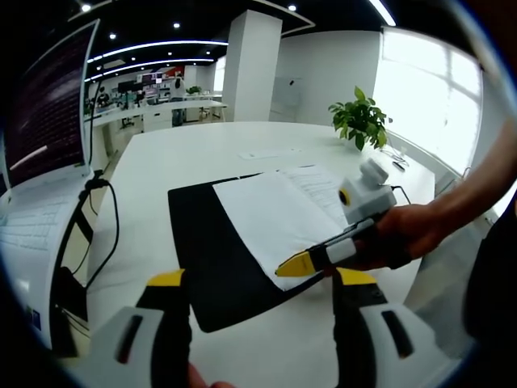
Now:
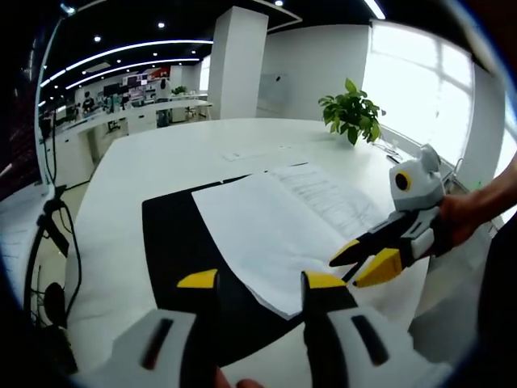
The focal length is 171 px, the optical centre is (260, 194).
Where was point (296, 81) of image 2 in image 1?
[309, 85]
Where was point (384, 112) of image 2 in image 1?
[390, 120]
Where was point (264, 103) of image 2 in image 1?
[278, 106]
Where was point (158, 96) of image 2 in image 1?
[173, 95]
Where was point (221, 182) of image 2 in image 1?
[238, 177]
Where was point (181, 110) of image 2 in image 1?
[195, 110]
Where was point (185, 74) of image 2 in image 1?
[199, 74]
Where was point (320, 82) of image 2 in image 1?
[332, 87]
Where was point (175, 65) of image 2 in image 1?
[190, 64]
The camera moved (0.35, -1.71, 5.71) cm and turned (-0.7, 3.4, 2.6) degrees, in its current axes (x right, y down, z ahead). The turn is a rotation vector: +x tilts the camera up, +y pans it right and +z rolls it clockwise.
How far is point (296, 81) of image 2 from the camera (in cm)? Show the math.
In image 1: (309, 85)
Lens distortion: too large to triangulate
Depth: about 262.3 cm
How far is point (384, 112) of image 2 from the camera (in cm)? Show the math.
In image 1: (390, 120)
Lens distortion: too large to triangulate
Depth: about 72.4 cm
